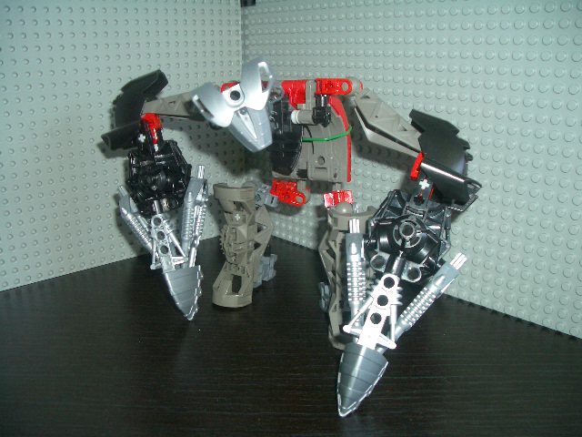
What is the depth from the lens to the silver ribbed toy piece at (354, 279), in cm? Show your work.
Edges: (354, 218), (357, 326)
Real span across the view ≈ 4.5 cm
Span in the image = √((357 − 354)² + (326 − 218)²) = 108 px
Focal length ≈ 590 px
Depth = focal length × real span ÷ span in the image = 590 × 4.5 ÷ 108 = 24.6 cm
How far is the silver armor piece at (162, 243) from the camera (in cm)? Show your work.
Edges: (202, 165), (188, 319)
Real span across the view ≈ 8.7 cm
Span in the image = √((202 − 188)² + (319 − 165)²) = 155 px
Depth = focal length × real span ÷ span in the image = 590 × 8.7 ÷ 155 = 33.1 cm
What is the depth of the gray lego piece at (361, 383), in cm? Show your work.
Edges: (367, 347), (344, 417)
Real span across the view ≈ 3.1 cm
Span in the image = √((367 − 344)² + (417 − 347)²) = 74 px
Depth = focal length × real span ÷ span in the image = 590 × 3.1 ÷ 74 = 24.7 cm
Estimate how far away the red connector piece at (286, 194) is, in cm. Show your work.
Edges: (270, 189), (308, 196)
Real span across the view ≈ 2.1 cm
Span in the image = √((308 − 270)² + (196 − 189)²) = 39 px
Depth = focal length × real span ÷ span in the image = 590 × 2.1 ÷ 39 = 31.8 cm
